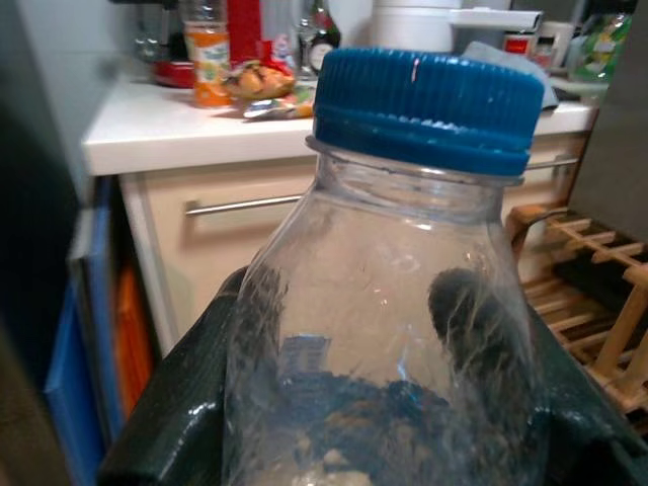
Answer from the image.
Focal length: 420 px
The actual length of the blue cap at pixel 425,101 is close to 0.03 m.
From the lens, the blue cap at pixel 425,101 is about 0.06 m away.
